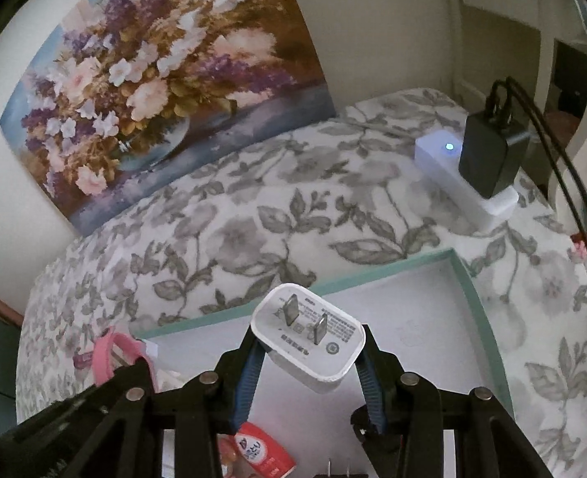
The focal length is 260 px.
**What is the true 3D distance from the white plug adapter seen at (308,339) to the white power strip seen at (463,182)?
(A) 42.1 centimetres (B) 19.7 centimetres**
(B)

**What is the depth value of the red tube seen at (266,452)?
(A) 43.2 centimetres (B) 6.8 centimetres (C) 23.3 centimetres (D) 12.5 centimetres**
(D)

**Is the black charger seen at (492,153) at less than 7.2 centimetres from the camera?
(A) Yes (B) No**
(B)

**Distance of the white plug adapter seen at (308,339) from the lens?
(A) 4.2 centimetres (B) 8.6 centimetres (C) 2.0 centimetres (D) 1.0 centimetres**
(B)

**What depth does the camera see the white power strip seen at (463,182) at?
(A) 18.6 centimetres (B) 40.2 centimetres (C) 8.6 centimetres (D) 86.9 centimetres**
(A)

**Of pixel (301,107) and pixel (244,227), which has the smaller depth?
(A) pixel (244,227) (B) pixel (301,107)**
(A)

